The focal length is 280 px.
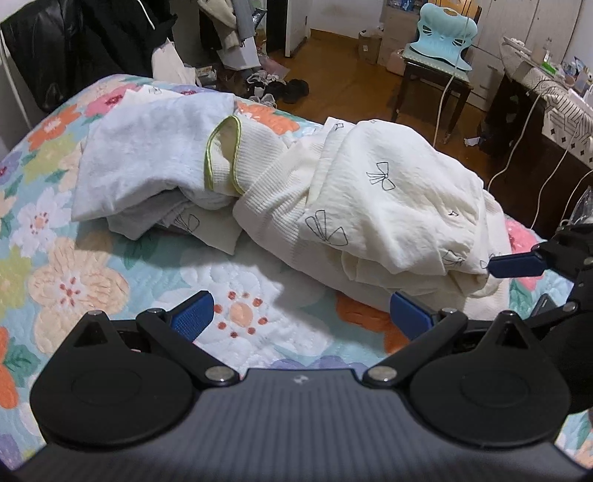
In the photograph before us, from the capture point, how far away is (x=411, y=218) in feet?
0.66

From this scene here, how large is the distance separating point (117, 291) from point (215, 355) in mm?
139

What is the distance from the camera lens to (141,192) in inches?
9.61

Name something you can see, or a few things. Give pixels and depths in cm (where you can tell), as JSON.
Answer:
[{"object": "light blue seat support", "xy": [441, 45], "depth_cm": 107.3}, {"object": "pale blue-white garment", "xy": [145, 148], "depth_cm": 26.1}, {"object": "desk", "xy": [556, 93]}, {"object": "floral quilt", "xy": [93, 274], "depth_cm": 26.2}]

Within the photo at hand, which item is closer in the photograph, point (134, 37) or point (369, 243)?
point (369, 243)

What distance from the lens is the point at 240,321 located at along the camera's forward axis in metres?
0.27

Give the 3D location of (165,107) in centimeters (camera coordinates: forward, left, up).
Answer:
(27.9, 16.7, 16.1)

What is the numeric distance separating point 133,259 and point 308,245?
212 millimetres

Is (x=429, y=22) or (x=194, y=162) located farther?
(x=429, y=22)

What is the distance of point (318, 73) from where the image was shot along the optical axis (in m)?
1.74

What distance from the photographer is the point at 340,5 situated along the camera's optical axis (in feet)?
5.71

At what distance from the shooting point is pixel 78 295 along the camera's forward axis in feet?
0.80

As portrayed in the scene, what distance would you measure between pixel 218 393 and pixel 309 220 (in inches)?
6.67

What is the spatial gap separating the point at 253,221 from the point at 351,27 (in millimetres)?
2534

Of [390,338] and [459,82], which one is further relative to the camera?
[459,82]

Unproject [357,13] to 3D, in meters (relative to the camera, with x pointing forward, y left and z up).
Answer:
(1.771, -0.478, 1.976)

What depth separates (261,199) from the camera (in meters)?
0.25

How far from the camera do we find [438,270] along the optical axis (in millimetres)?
199
